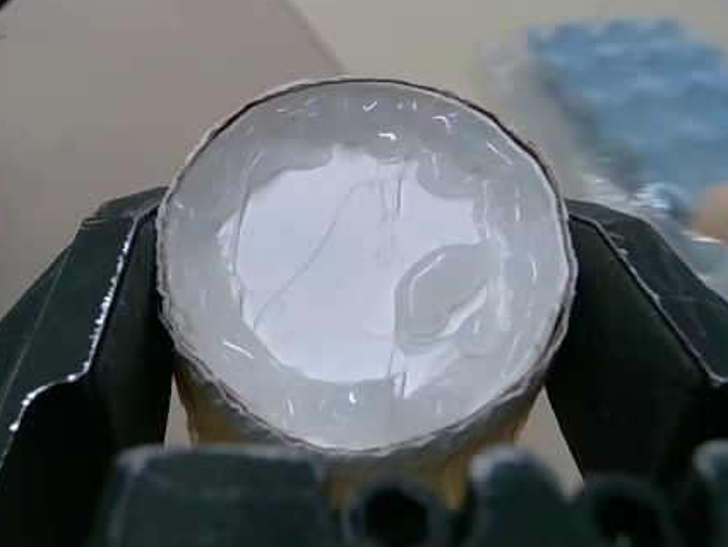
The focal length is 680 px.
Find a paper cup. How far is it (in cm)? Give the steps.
Position in the image: (367, 261)
Edge pixels: (161, 207), (553, 354)
Size in pixels = √((553 - 161)² + (354 - 207)²) = 419 px
Actual size ≈ 4.8 cm
Distance from the camera = focal length × actual size / size in pixels = 680 × 4.8 / 419 = 7.8 cm
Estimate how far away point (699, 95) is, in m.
0.474
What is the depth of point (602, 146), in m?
0.424
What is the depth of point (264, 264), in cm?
8.3
